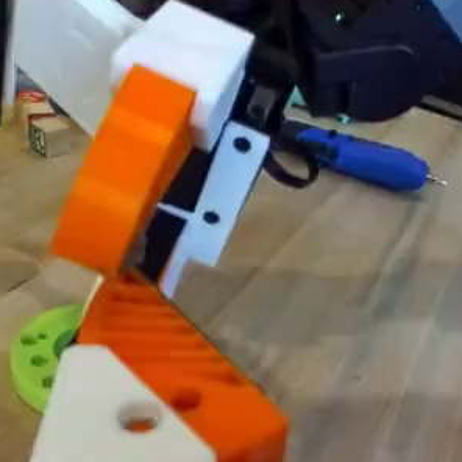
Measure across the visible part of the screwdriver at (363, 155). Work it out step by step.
Physical size ≈ 4.3 cm
Edge pixels: (357, 178), (368, 140)
Size in the image = sqrt((368 - 357)^2 + (178 - 140)^2) = 40 px
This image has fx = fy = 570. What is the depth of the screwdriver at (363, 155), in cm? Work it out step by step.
Distance = focal length * physical size / size in the image = 570 * 4.3 / 40 = 61.3 cm
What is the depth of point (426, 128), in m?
0.85
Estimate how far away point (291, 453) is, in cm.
34.5
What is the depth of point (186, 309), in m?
0.44
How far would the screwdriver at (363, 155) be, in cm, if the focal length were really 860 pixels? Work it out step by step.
Distance = focal length * physical size / size in the image = 860 * 4.3 / 40 = 92.5 cm
